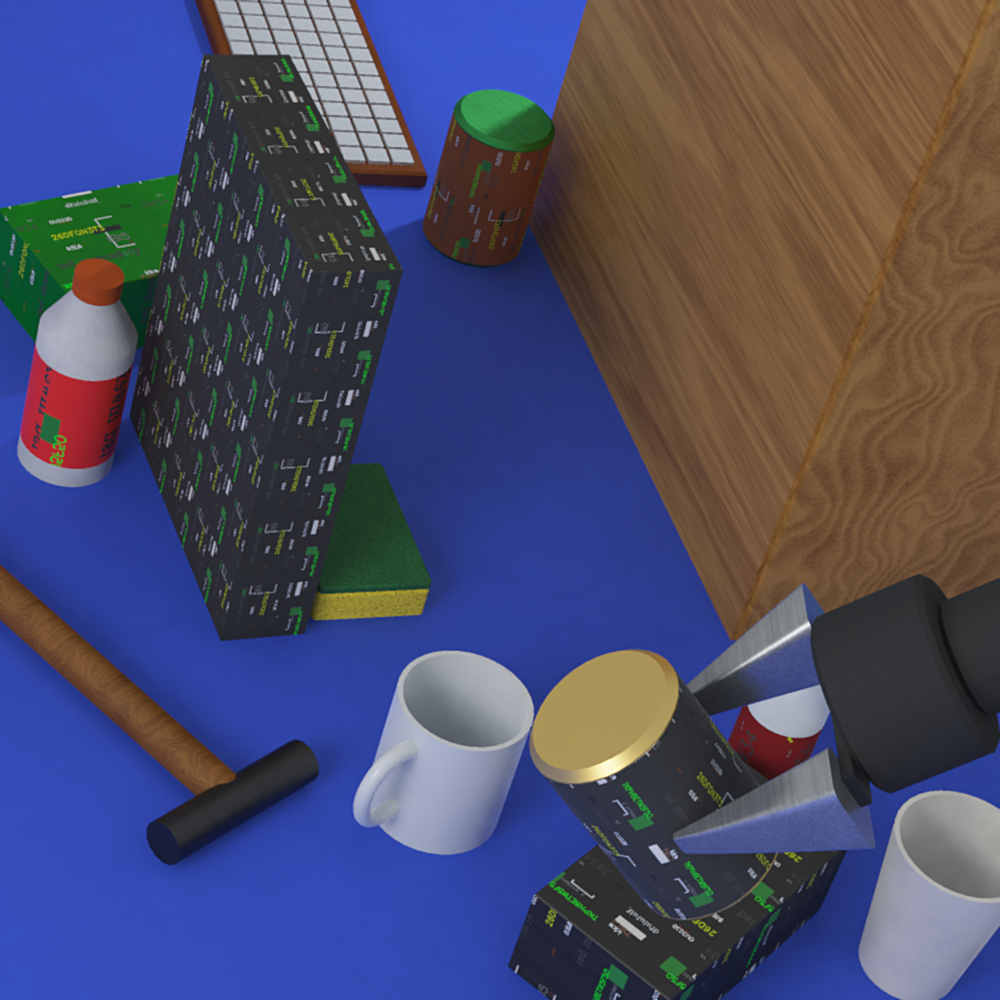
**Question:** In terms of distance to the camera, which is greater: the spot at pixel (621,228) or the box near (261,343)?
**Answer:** The spot at pixel (621,228).

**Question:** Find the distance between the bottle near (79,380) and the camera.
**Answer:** ~1.79 m.

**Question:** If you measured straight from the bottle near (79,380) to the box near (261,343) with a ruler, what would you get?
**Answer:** ~0.17 m.

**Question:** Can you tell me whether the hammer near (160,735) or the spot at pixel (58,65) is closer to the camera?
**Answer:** The hammer near (160,735).

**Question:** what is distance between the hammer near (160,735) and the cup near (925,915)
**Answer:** ~0.44 m.

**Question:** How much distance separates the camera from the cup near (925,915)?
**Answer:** ~1.63 m.

